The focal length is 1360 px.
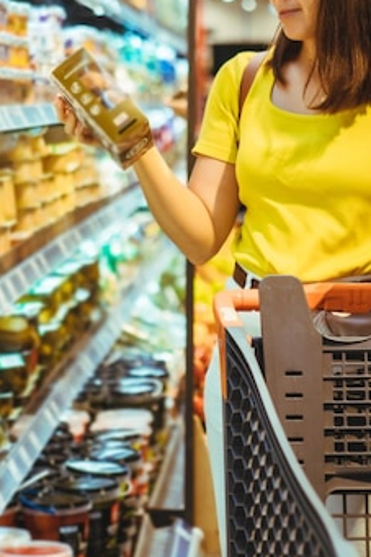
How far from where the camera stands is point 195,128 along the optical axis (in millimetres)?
3508

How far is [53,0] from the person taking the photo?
142 inches

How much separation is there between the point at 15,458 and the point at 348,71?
1.02 meters

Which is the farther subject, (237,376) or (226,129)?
(226,129)

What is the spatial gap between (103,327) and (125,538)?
2.39ft

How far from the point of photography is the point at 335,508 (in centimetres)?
196

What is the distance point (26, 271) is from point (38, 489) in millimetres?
613

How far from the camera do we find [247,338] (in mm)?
1512

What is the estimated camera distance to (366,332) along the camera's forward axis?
1.80 metres

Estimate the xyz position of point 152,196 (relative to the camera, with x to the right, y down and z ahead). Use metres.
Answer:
(-0.05, -0.12, 2.07)

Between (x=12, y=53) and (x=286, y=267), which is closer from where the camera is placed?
(x=286, y=267)

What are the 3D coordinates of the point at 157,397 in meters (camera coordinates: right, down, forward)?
(-0.08, 0.35, 4.06)

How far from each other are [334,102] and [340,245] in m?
0.22

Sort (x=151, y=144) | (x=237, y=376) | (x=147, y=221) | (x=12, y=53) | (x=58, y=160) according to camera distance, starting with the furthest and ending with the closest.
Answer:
(x=147, y=221) > (x=58, y=160) > (x=12, y=53) > (x=151, y=144) > (x=237, y=376)

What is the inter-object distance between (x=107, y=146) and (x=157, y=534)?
2.00m

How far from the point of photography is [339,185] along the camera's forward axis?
2.02 m

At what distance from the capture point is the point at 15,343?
3083mm

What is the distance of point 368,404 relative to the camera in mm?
1578

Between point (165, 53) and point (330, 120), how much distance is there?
3855mm

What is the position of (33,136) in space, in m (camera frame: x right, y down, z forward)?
(-0.37, -0.35, 3.34)

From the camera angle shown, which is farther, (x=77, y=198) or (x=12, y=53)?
(x=77, y=198)

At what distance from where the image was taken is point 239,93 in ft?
7.16

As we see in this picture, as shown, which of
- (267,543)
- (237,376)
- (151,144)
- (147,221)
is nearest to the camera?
(267,543)
